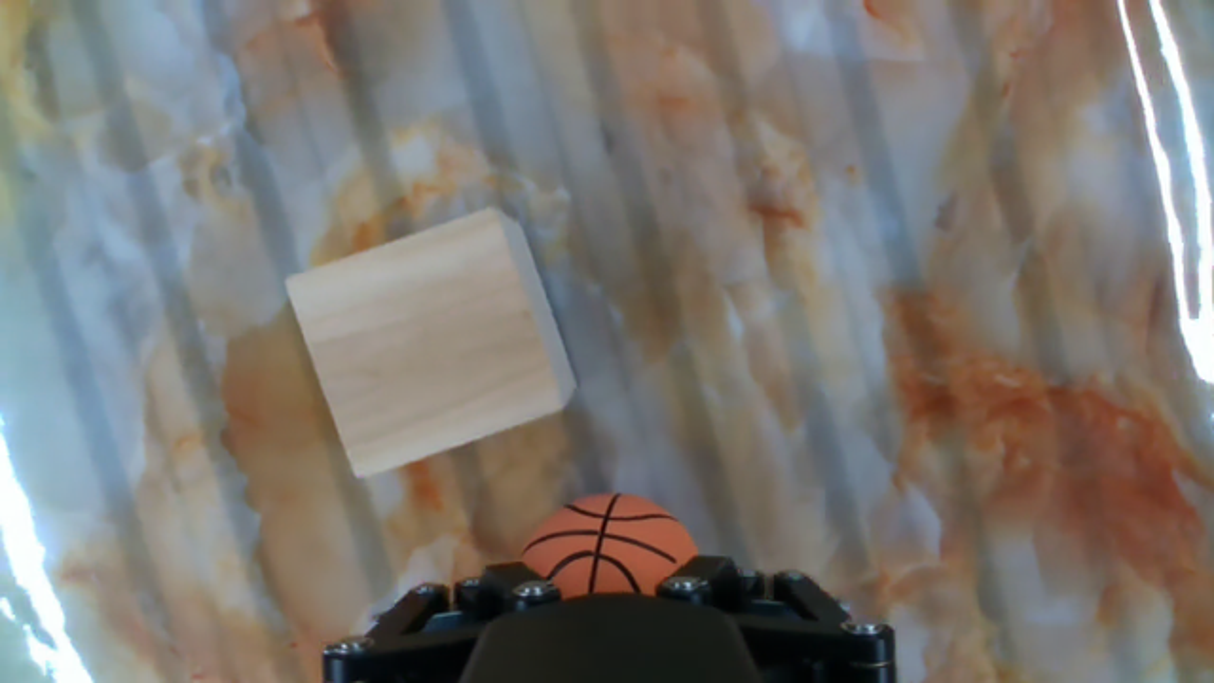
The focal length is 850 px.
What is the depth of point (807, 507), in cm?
29.7
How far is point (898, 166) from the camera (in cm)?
28.8
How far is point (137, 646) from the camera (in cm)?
30.6
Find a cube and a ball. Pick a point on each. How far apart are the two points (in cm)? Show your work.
Cube: pixel (423, 313), depth ~ 23.4 cm
Ball: pixel (613, 543), depth ~ 21.6 cm
Offset across the image ~ 7.8 cm
Depth offset = 23.4 - 21.6 = 1.8 cm
Total distance = sqrt(offset across the image**2 + depth offset**2) = sqrt(7.8**2 + 1.8**2) = 8.0 cm
